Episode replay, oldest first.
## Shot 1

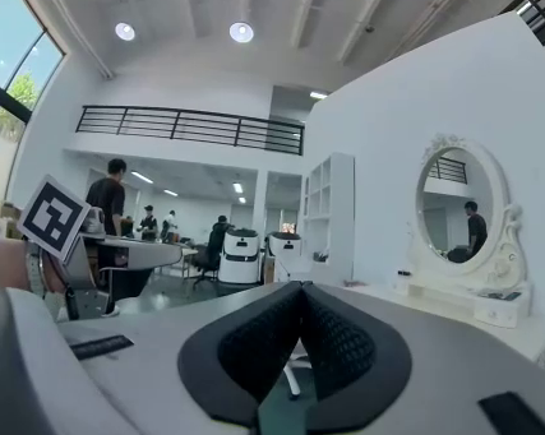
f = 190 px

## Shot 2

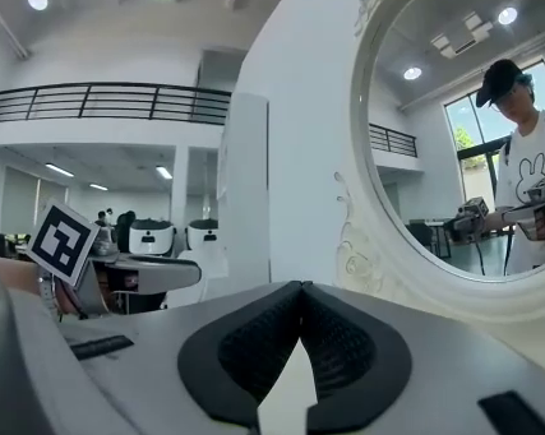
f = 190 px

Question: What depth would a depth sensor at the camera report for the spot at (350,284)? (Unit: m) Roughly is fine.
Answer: 0.4 m

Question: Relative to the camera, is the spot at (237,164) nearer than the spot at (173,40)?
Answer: Yes

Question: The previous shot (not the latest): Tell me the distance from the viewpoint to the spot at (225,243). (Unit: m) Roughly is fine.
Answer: 3.1 m

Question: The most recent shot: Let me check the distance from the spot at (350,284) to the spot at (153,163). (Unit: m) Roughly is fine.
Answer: 4.5 m

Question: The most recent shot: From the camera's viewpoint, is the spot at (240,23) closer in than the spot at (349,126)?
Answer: No

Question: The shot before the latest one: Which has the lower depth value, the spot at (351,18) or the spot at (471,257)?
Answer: The spot at (471,257)

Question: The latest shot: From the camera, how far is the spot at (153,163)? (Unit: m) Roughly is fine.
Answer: 3.7 m

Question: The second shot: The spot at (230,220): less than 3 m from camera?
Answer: Yes

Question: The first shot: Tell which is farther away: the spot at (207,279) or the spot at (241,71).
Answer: The spot at (241,71)

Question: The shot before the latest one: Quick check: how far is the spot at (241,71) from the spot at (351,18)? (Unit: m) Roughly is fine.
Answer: 3.2 m

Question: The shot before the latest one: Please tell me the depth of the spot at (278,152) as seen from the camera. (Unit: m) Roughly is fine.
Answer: 4.1 m

